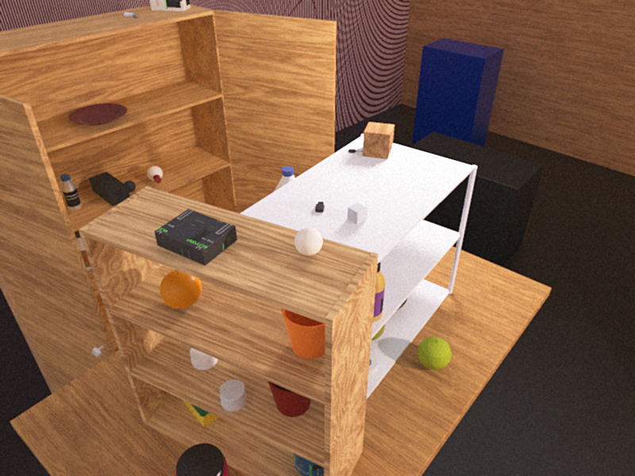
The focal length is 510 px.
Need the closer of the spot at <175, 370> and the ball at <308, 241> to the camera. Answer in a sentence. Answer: Weighing the spot at <175, 370> against the ball at <308, 241> for camera distance, the nearer is the ball at <308, 241>.
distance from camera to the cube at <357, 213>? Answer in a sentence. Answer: From the viewpoint of this photo, the cube at <357, 213> is 96.9cm away.
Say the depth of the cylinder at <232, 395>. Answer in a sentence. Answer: Seen from the camera, the cylinder at <232, 395> lies at a depth of 88.2cm.
